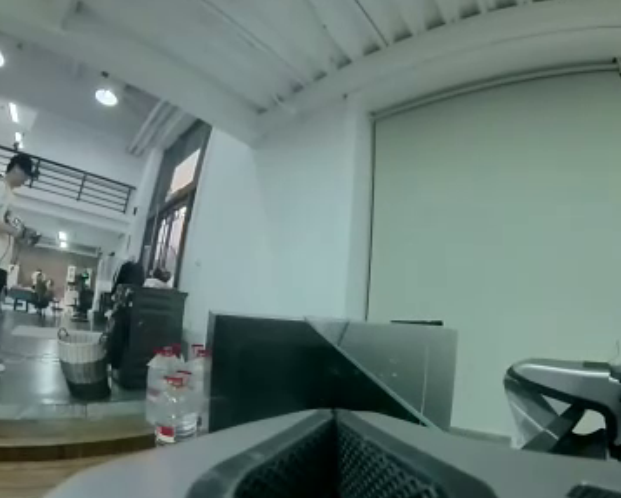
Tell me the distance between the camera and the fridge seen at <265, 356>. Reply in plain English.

Its depth is about 38 centimetres.

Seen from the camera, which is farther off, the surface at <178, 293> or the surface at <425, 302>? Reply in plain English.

It's the surface at <178, 293>.

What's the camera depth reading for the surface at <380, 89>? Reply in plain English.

Looks like 194 centimetres.

